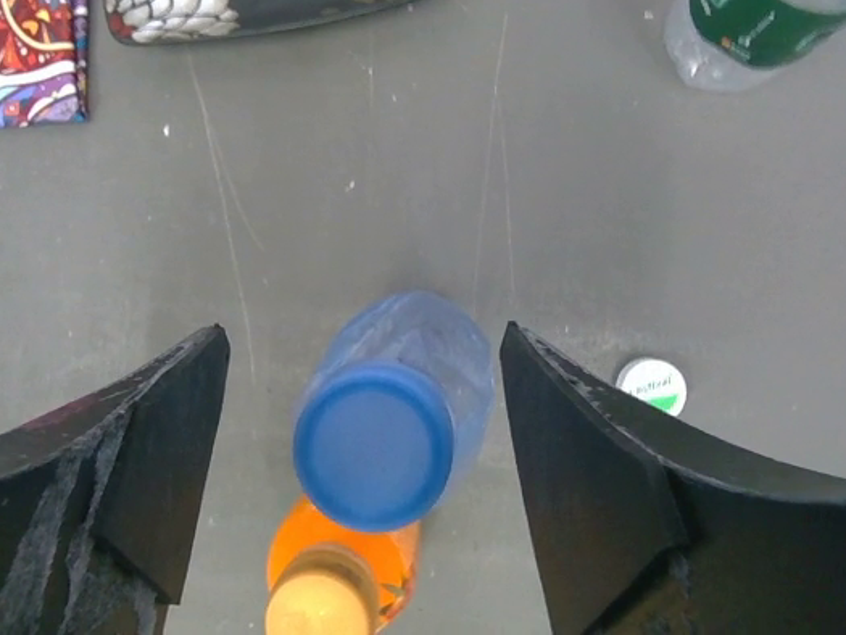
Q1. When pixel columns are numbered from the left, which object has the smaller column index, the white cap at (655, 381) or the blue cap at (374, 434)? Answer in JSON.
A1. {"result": "the blue cap"}

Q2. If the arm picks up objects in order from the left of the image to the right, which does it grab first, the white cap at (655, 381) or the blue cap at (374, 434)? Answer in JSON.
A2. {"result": "the blue cap"}

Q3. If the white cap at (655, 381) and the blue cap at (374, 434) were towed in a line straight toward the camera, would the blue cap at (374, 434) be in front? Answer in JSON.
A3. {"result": "yes"}

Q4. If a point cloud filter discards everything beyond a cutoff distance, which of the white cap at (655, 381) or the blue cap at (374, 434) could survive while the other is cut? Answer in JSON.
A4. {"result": "the blue cap"}

